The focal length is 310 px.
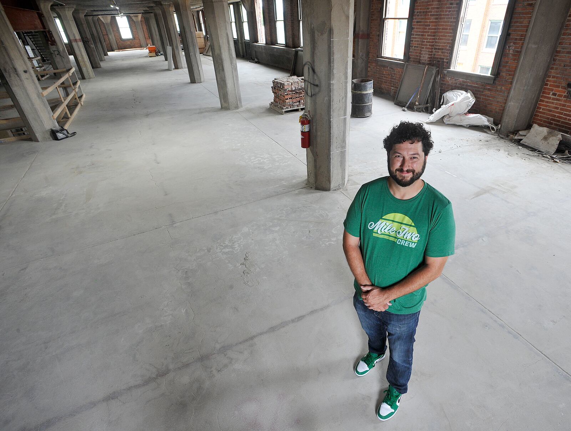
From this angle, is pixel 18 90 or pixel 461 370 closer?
pixel 461 370

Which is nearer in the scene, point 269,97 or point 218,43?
point 218,43

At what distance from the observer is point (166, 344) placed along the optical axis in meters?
2.75

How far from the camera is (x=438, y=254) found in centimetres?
158

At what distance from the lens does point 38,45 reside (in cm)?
1823

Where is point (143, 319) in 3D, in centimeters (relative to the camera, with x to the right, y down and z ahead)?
(-139, 102, 300)

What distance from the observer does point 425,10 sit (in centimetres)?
791

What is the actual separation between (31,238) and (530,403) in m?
5.74

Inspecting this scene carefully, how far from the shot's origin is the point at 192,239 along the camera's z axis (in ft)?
13.2

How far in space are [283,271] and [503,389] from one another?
212 cm

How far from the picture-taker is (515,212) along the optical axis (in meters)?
4.11

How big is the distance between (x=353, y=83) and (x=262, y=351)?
7.47 m

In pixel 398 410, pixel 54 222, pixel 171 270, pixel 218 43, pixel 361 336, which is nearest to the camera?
pixel 398 410

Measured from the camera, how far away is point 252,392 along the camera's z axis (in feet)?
7.72

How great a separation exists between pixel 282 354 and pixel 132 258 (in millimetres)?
2313

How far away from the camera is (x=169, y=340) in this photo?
278 cm

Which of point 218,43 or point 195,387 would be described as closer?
point 195,387

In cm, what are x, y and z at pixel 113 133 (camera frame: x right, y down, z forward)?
(-464, -220, 824)

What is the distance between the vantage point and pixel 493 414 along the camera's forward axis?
2100 millimetres

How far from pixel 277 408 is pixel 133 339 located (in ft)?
4.84

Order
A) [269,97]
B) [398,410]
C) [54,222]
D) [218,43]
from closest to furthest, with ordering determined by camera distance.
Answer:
1. [398,410]
2. [54,222]
3. [218,43]
4. [269,97]

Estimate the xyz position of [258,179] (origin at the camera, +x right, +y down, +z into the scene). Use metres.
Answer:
(-0.48, -0.64, 5.45)

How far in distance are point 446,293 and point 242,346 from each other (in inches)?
79.9
